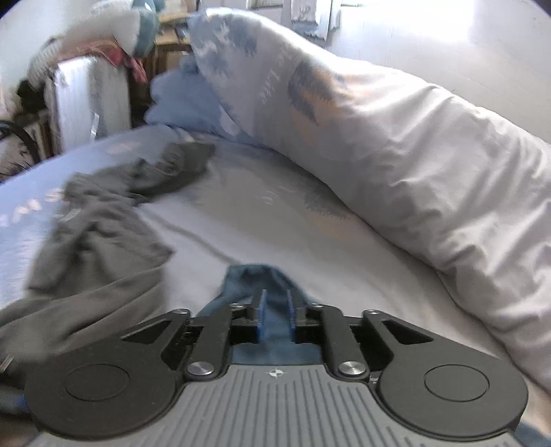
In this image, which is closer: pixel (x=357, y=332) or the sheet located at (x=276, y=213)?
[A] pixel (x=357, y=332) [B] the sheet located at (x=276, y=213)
[A]
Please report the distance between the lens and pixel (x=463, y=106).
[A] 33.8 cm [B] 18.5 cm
[A]
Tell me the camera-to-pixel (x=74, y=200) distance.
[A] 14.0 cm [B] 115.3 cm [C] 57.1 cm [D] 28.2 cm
[D]
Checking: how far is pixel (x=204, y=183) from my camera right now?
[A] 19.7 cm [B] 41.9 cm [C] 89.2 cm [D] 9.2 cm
[B]
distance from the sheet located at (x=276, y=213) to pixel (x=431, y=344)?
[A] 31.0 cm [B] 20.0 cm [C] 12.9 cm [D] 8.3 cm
[A]
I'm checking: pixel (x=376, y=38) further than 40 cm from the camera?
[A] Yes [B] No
[A]
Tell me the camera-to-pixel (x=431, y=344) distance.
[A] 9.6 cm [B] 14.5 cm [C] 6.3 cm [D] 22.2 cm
[C]
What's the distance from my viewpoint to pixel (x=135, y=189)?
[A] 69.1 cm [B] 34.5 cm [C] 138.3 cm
[B]
